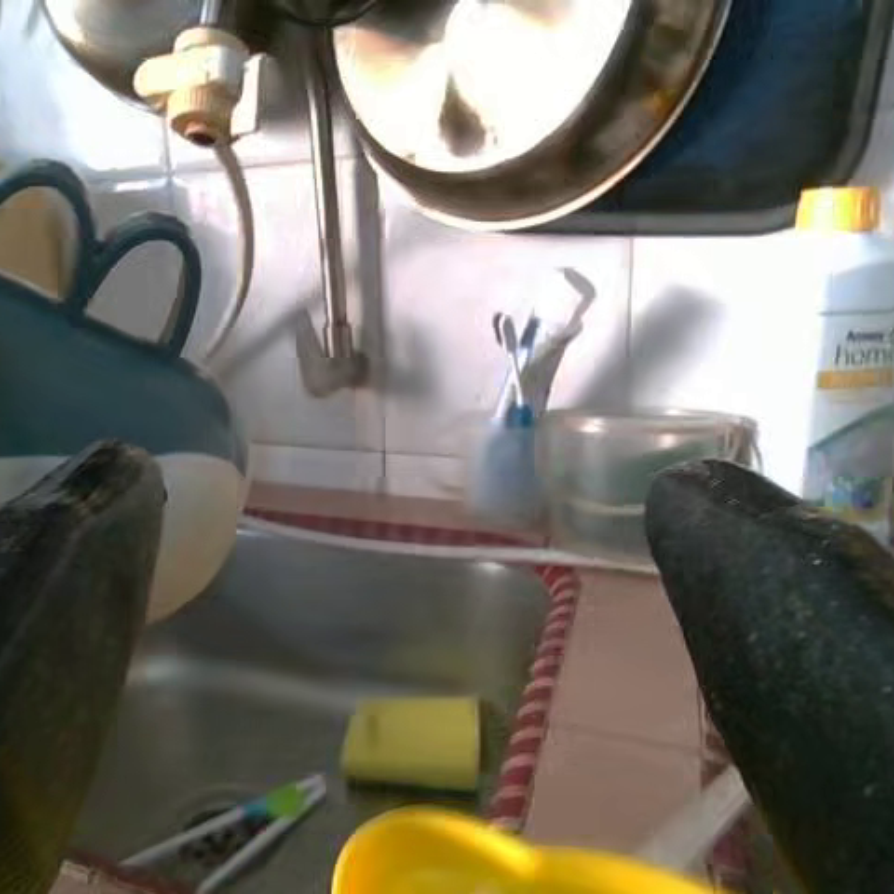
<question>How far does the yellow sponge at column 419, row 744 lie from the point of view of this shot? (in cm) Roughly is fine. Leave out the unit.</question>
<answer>51</answer>
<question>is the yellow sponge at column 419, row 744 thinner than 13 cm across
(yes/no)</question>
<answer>Yes.</answer>
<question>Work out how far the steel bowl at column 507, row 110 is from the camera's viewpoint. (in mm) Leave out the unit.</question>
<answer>452</answer>
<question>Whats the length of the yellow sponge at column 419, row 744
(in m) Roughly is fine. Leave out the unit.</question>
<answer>0.09</answer>
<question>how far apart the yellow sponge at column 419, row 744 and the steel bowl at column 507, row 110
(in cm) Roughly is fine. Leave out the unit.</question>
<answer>42</answer>
